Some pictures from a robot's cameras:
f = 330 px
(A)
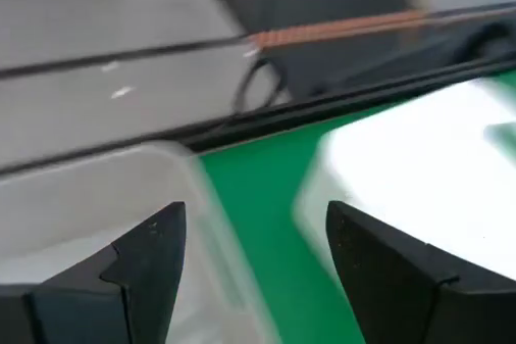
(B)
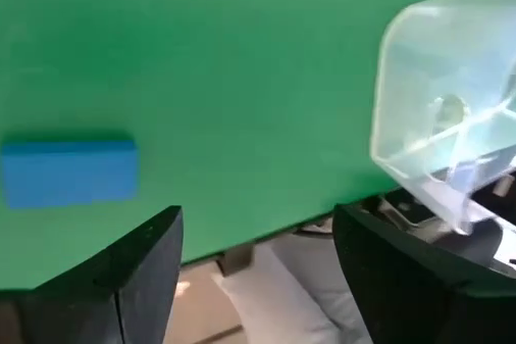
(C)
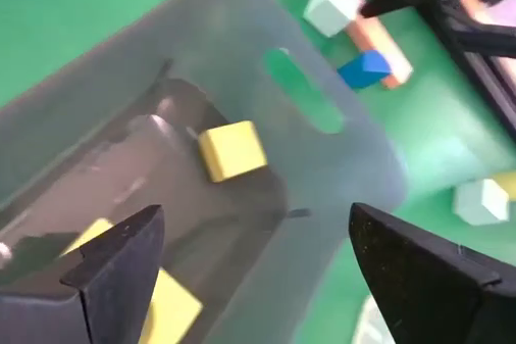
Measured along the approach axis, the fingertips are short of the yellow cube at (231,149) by 4 inches.
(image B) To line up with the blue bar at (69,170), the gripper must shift left.
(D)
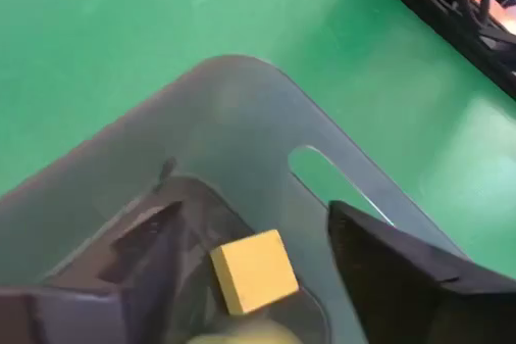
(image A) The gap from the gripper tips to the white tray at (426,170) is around 7 inches.
